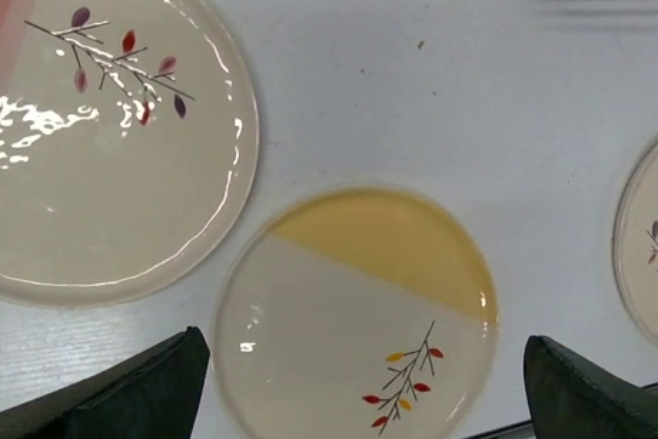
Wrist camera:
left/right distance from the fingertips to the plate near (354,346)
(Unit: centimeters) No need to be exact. left 2 centimeters
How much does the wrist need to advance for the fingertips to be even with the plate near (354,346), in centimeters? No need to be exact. 13 centimeters
